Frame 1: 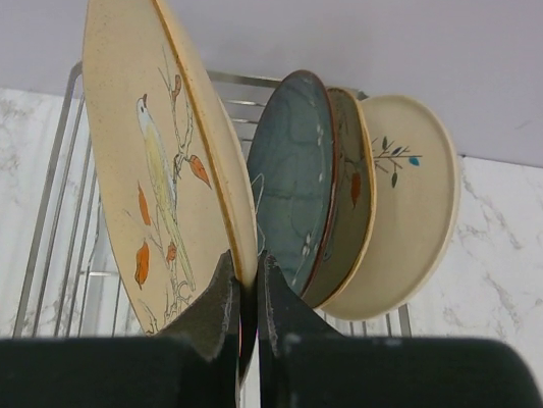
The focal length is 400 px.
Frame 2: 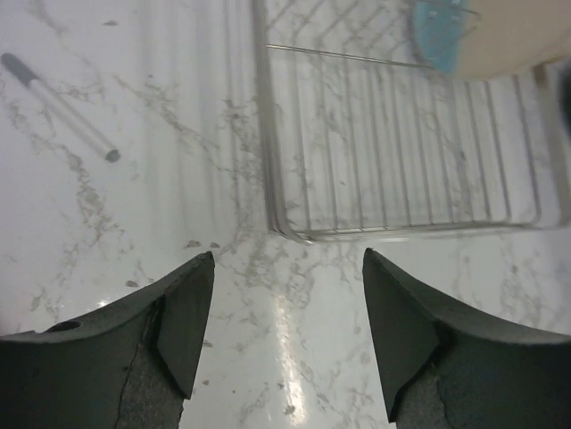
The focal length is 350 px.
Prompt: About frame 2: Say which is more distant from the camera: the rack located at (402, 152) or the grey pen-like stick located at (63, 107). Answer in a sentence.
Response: The rack is farther.

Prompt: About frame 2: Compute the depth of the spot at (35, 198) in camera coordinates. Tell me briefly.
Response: 29.3 centimeters.

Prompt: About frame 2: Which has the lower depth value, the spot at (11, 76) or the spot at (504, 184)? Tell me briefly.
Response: the spot at (11, 76)

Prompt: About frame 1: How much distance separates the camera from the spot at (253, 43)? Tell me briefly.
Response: Maybe 39.5 centimeters.

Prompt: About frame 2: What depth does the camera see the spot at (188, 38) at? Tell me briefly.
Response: 36.0 centimeters.

